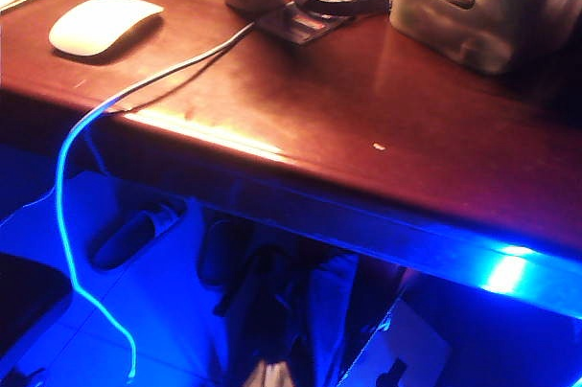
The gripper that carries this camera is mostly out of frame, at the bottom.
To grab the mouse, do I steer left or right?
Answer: left
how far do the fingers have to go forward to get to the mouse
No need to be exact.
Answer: about 34 cm
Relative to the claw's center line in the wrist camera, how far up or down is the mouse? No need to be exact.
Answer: up 3 cm
